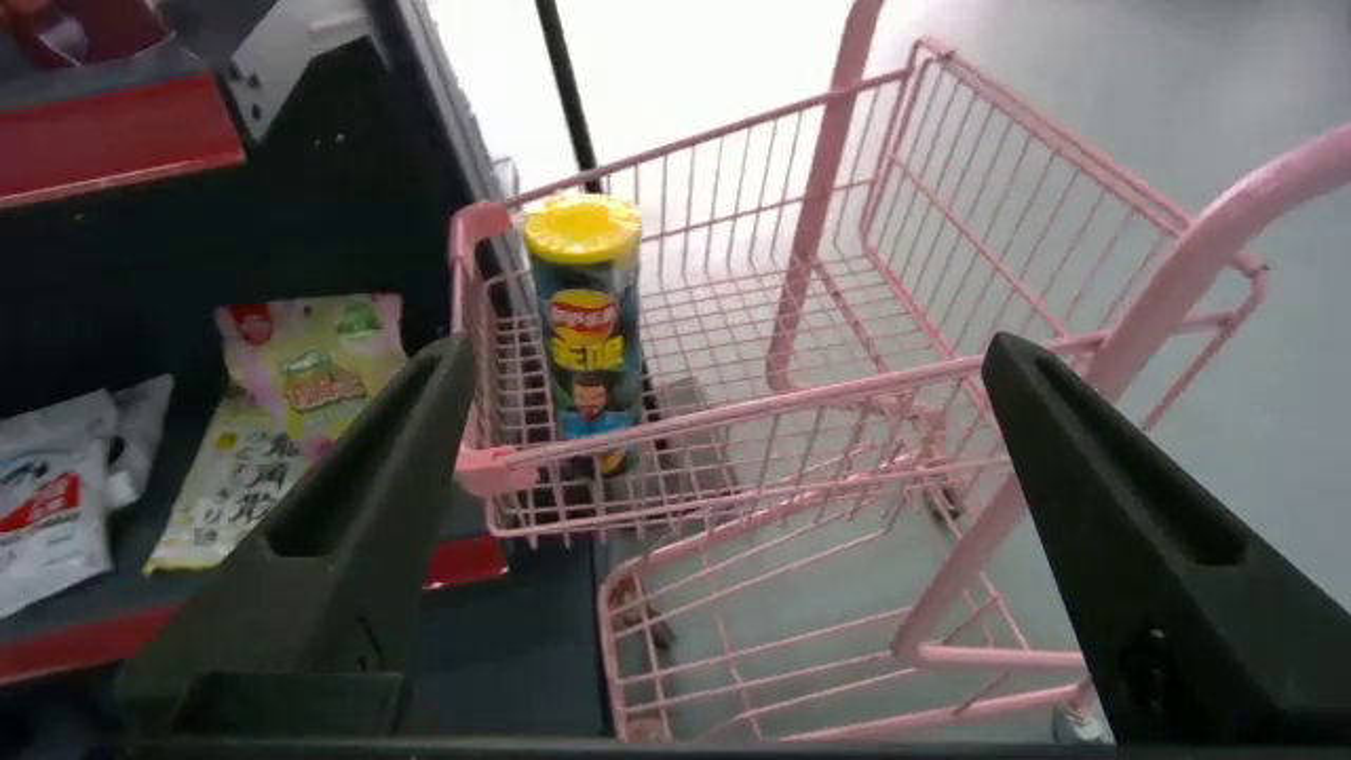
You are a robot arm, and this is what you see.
> What's the minimum gripper opening that fits around the yellow lid? Roughly is fine.
3in
